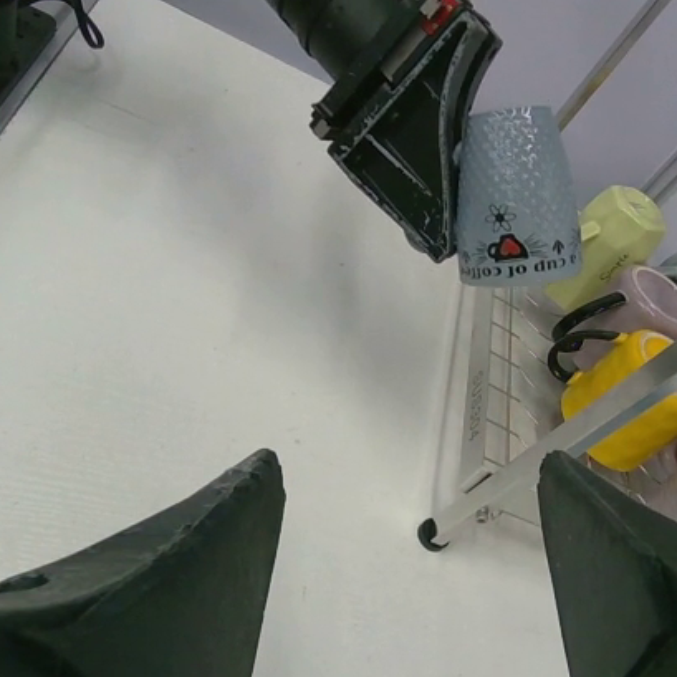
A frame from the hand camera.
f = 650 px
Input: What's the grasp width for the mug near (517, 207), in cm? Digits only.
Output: 6.0
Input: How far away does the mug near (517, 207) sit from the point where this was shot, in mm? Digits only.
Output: 330
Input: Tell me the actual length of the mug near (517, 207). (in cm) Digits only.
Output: 9.1
